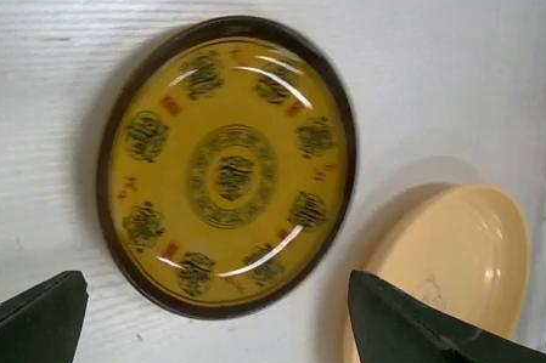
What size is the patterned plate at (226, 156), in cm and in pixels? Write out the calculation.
True size ~ 14.9 cm
Edge pixels: (189, 314), (263, 20)
Size in the image = sqrt((263 - 189)**2 + (314 - 20)**2) = 303 px
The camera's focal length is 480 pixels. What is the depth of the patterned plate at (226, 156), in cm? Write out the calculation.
Distance = focal length * true size / size in the image = 480 * 14.9 / 303 = 23.6 cm
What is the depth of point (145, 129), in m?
0.21
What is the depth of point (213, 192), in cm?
24.5
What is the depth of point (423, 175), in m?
0.33
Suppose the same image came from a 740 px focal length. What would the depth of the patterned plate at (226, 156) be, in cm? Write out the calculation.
Distance = focal length * true size / size in the image = 740 * 14.9 / 303 = 36.4 cm
